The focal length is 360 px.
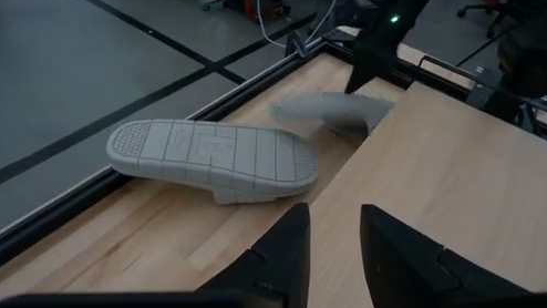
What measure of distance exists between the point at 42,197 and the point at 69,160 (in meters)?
0.224

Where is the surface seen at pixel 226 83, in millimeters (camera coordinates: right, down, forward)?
(-286, -436, 2265)

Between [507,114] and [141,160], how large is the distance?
596 mm

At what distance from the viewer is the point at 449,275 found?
61mm

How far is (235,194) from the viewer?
0.426 metres

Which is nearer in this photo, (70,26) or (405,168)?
(405,168)

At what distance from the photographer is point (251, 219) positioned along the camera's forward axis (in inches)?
17.40

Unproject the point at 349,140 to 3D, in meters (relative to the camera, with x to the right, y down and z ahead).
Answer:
(0.122, -0.022, 0.564)

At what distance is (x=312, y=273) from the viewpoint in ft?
0.794

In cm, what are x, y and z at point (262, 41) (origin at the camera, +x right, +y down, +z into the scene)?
(-7.2, -84.0, 271.0)

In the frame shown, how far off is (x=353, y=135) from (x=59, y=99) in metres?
1.946

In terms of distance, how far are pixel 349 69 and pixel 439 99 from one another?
0.342 meters

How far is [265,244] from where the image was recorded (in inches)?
3.05

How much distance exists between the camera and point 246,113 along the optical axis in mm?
588

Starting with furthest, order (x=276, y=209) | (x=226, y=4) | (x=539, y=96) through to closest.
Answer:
1. (x=226, y=4)
2. (x=539, y=96)
3. (x=276, y=209)

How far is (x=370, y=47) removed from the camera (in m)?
0.488

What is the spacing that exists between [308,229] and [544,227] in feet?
0.990

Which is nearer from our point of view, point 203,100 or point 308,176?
point 308,176

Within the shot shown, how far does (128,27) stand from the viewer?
103.62 inches

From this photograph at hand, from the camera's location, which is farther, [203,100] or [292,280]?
[203,100]

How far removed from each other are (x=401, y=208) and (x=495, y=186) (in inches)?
4.15

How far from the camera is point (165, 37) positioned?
2586 mm

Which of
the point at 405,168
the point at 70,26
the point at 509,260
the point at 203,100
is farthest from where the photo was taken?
the point at 70,26
